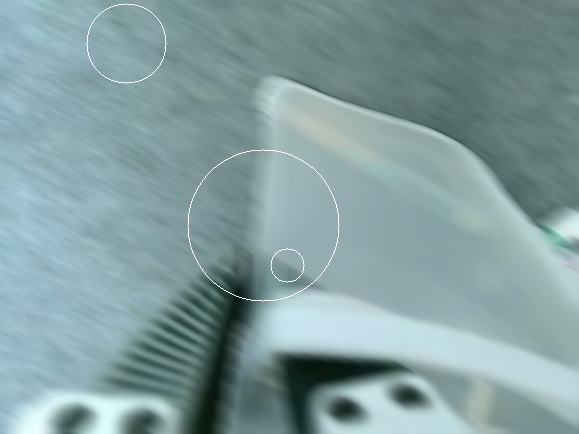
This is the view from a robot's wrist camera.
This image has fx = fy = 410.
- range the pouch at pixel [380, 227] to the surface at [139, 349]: 18 cm
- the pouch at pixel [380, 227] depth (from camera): 25 cm
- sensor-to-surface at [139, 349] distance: 9 cm
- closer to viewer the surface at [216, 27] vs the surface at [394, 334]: The surface at [394, 334]
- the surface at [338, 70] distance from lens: 29 cm
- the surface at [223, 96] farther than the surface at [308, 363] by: 19 cm
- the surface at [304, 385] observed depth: 8 cm
